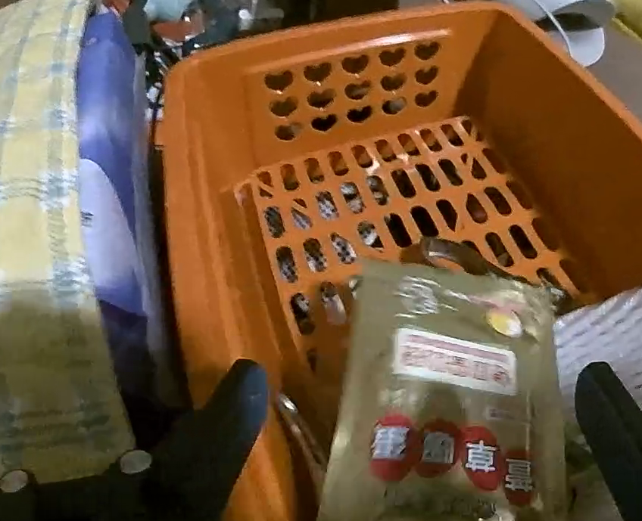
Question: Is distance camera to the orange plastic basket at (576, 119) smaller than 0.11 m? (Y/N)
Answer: N

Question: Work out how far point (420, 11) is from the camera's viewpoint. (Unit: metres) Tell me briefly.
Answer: About 0.271 m from the camera.

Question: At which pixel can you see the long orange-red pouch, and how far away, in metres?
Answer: I can't find the long orange-red pouch in this picture.

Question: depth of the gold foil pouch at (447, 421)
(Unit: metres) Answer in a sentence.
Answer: It's 0.146 m away.

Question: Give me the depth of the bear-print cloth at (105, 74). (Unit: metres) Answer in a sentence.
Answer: I don't see a bear-print cloth.

